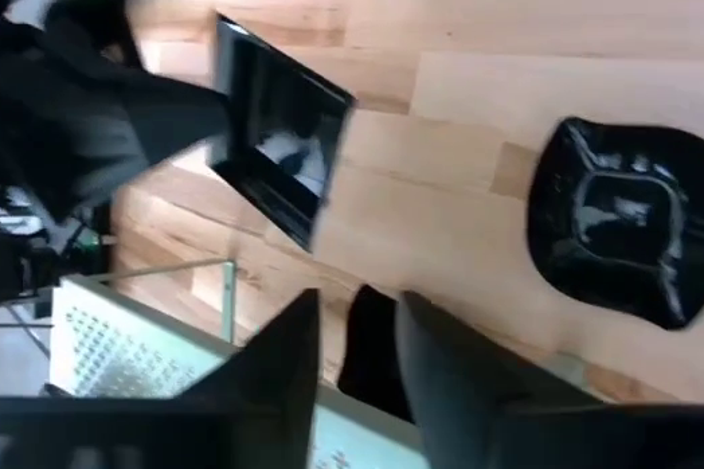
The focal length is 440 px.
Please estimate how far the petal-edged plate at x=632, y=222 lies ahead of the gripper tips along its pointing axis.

Close to 4 in.

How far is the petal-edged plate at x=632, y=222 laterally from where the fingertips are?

It comes to 6 in right.

